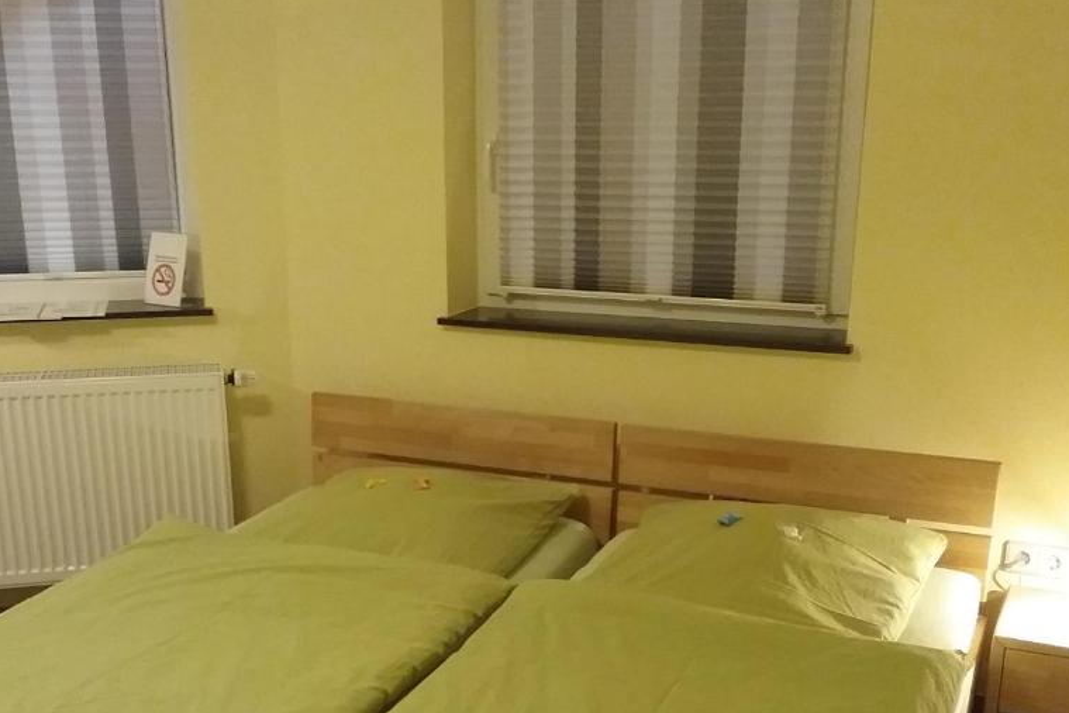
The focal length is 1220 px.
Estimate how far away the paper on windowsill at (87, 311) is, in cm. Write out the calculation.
Endpoints: (60, 309), (108, 308)
Physical size ≈ 14.5 cm
Apparent size = √((108 − 60)² + (309 − 308)²) = 48 px
Depth = focal length × physical size ÷ apparent size = 1220 × 14.5 ÷ 48 = 368.5 cm
